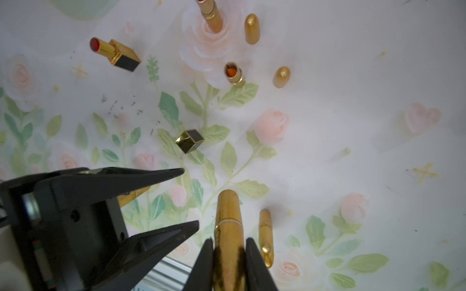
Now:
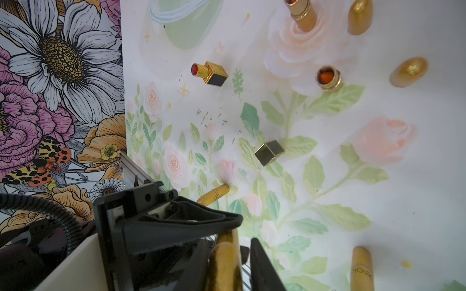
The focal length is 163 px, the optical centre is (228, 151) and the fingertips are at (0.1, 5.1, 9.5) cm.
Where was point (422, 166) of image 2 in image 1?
[293, 143]
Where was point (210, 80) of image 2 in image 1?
[118, 61]
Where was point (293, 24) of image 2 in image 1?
[204, 22]
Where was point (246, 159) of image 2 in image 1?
[167, 151]
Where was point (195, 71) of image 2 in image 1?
[96, 47]
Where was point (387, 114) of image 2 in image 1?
[273, 107]
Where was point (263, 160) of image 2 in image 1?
[185, 148]
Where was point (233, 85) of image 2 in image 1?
[148, 72]
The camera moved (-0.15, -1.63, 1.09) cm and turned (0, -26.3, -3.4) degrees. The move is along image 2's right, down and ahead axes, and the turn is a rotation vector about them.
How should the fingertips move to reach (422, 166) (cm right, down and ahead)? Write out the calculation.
In image 1: (293, 143)
Lens distortion: small, but non-square pixels can throw off triangulation
Depth ≈ 15.9 cm
Right of the camera ≈ 18.9 cm
Down from the camera ≈ 1.3 cm
Offset = (right, down, depth) - fingertips = (18.9, 1.3, 15.9) - (0.1, 5.1, 9.5) = (18.8, -3.8, 6.4) cm
Would the fingertips close on that exact spot? no
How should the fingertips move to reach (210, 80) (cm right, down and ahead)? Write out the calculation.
In image 1: (118, 61)
Lens distortion: small
With the camera's turn undone = (118, 61) rotated by (0, 26.3, 3.4) degrees = (210, 72)
Shift in y = 72 - 80 = -8 px, too small to triangulate
Depth ≈ 26.3 cm
Right of the camera ≈ -3.0 cm
Down from the camera ≈ -10.8 cm
Offset = (right, down, depth) - fingertips = (-3.0, -10.8, 26.3) - (0.1, 5.1, 9.5) = (-3.1, -15.9, 16.8) cm
Would the fingertips close on that exact spot? no
